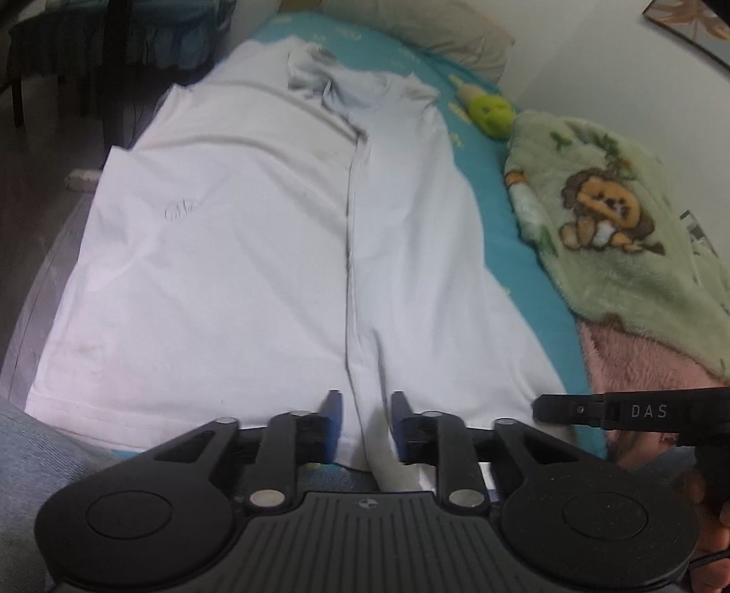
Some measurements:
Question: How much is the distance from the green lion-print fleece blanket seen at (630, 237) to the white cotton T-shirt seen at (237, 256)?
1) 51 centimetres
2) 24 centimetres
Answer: 1

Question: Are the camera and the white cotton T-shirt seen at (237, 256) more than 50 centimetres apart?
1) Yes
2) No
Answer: 2

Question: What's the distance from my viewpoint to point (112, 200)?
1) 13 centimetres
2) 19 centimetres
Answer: 2

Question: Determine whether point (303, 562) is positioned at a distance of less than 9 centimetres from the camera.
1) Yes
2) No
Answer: 1

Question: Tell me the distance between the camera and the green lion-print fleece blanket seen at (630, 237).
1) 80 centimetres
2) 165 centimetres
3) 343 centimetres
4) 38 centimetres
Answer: 4

